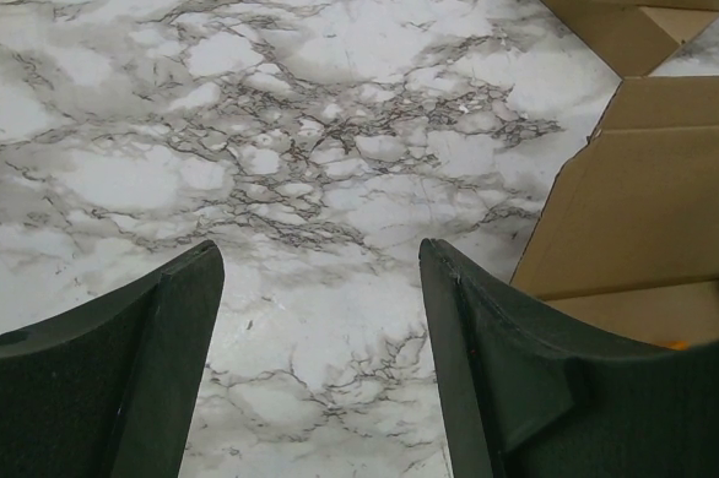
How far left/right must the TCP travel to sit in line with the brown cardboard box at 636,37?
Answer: Maybe 26.2 cm right.
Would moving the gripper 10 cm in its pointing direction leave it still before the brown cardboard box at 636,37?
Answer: Yes.
